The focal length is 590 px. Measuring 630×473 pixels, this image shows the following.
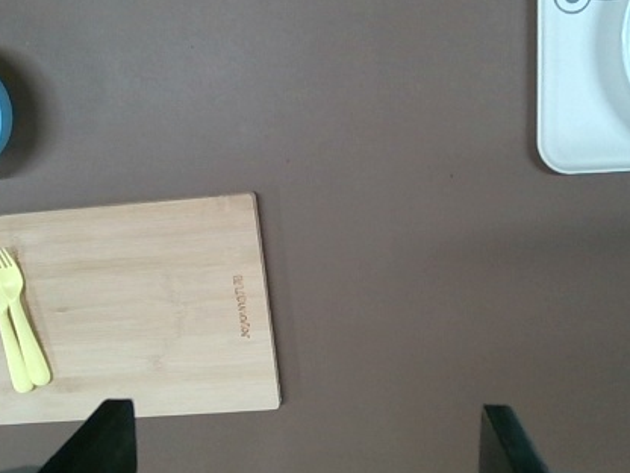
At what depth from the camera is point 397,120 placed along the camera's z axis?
22.94 inches

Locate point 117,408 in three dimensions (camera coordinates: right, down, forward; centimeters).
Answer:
(-4.8, 4.2, 14.7)

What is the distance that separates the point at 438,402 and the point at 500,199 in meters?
0.23

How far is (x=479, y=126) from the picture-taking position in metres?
0.58

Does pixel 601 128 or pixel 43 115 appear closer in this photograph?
pixel 601 128

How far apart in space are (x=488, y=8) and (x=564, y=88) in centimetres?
10.8

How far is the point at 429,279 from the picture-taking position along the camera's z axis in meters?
0.62

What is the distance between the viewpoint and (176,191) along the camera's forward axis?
2.030 ft

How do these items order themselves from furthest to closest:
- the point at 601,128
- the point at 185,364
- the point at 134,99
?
the point at 185,364 > the point at 134,99 > the point at 601,128

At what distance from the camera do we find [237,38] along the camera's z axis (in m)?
0.58

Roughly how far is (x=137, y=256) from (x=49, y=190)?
4.64 inches

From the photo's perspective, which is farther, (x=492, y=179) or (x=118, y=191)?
(x=118, y=191)

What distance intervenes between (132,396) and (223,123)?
12.48 inches

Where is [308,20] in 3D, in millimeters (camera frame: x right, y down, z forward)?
(-7, -211, 568)

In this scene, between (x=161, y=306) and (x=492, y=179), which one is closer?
(x=492, y=179)

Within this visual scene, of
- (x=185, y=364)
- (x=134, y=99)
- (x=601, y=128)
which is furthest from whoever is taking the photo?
(x=185, y=364)

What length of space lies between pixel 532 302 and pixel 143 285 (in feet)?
1.35

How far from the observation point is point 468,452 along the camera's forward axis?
0.66 meters

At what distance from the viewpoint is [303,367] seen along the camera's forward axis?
0.65m

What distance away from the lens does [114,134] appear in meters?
0.61

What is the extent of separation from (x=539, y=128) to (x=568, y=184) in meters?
0.07

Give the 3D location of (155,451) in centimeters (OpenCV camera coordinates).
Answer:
(-18.3, 24.6, 69.0)

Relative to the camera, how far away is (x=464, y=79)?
0.57 metres
